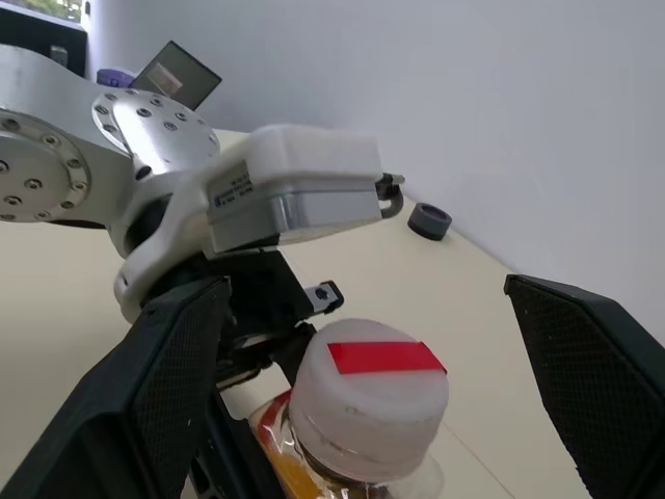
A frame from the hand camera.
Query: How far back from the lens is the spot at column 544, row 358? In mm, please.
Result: Looks like 86 mm.
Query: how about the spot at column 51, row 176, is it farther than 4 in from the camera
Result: Yes.
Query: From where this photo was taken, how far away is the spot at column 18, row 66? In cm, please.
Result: It's about 15.6 cm away.
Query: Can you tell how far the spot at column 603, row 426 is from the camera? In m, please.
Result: Approximately 0.067 m.
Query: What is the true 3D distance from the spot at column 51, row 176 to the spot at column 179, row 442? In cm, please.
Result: Somewhere around 14.1 cm.
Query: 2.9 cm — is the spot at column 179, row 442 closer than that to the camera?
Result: No.
